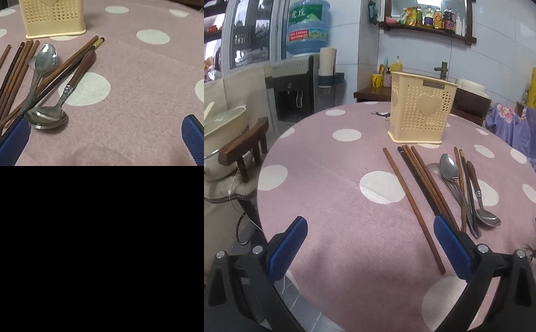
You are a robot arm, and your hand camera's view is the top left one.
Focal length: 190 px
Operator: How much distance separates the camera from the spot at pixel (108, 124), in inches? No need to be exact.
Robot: 8 in
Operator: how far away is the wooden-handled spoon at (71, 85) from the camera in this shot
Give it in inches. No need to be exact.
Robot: 10 in
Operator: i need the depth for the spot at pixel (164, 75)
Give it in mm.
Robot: 269 mm
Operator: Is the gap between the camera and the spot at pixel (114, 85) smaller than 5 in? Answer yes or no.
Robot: no
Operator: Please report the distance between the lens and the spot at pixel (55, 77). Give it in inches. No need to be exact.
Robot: 10 in
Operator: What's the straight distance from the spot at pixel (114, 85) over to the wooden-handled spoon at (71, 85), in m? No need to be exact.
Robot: 0.06 m
